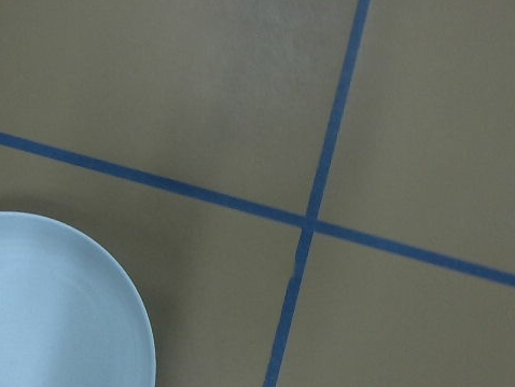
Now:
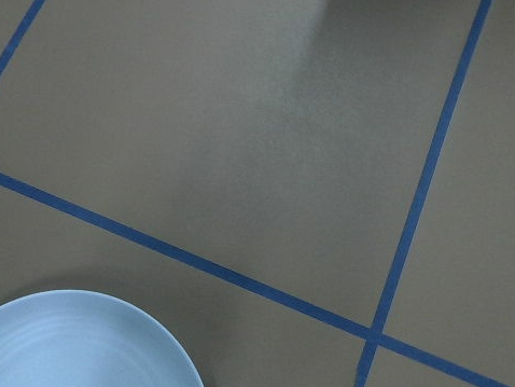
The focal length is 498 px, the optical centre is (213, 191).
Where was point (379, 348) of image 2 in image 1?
[315, 234]
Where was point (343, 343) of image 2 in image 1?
[279, 234]
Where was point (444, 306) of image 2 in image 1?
[377, 186]
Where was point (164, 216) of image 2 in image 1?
[84, 130]
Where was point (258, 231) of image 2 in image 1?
[183, 134]
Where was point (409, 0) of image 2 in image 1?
out of view
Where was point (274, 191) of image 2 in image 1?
[196, 91]
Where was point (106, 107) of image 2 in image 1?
[8, 23]
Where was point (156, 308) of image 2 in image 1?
[88, 224]
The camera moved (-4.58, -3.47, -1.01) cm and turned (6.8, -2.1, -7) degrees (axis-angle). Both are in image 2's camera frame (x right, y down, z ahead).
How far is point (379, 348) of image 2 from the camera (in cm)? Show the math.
Match in image 1: (315, 234)
Lens distortion: small
Corrected for the turn = (315, 234) rotated by (-6.8, 2.1, 7) degrees = (326, 309)
Shift in x = 326 - 379 = -53 px
Pixels from centre = 326 - 213 = 113 px
Depth = (focal length * move right - pixels from centre * move ahead) / shift = (498 * (-4.58) - 113 * (-1.01)) / (-53) = (-2280.84 - (-114.13)) / (-53) = -2166.71 / (-53) = 40.9 cm
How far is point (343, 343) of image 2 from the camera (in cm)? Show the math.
Match in image 1: (279, 234)
Lens distortion: small
Corrected for the turn = (279, 234) rotated by (-6.8, 2.1, 7) degrees = (290, 304)
Shift in x = 290 - 343 = -53 px
Pixels from centre = 290 - 213 = 77 px
Depth = (focal length * move right - pixels from centre * move ahead) / shift = (498 * (-4.58) - 77 * (-1.01)) / (-53) = (-2280.84 - (-77.77)) / (-53) = -2203.07 / (-53) = 41.6 cm
